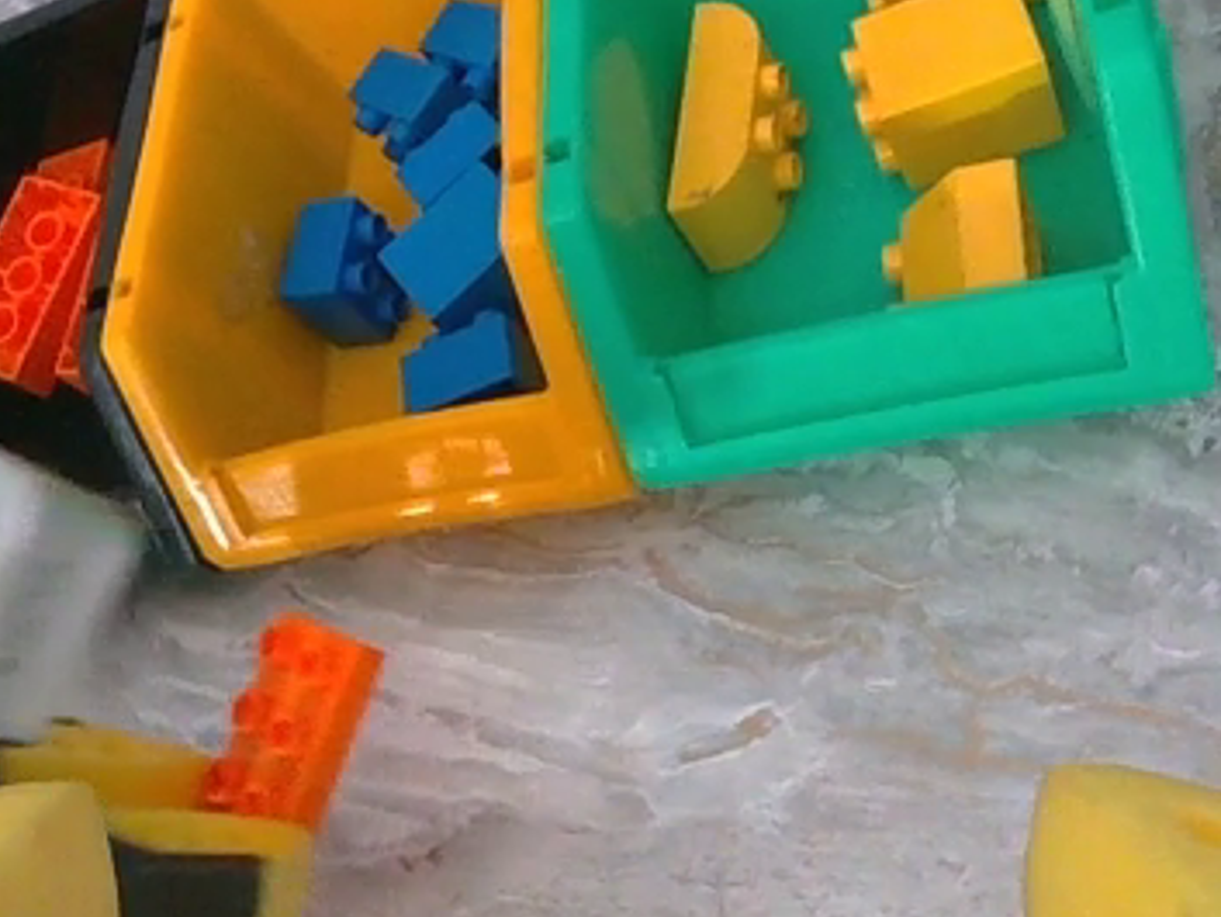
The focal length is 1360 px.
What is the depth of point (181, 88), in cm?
36.7
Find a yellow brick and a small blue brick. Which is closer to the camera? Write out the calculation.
Yellow brick: pixel (946, 67), depth ≈ 30.9 cm
Small blue brick: pixel (337, 285), depth ≈ 36.9 cm
Comparison: 30.9 < 36.9
Closer: yellow brick
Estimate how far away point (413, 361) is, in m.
0.344
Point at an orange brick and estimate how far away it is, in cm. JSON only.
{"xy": [299, 718], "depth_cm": 30.0}
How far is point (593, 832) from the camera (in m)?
0.303
